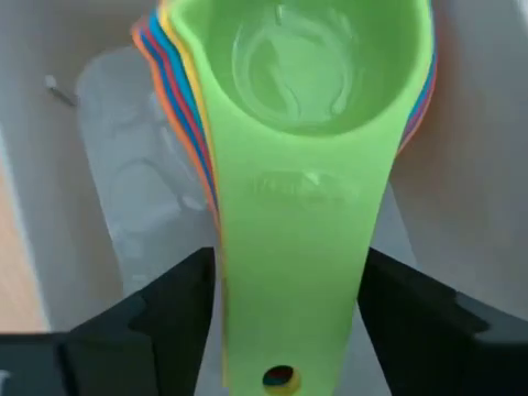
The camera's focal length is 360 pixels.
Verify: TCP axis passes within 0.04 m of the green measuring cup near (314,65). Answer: No
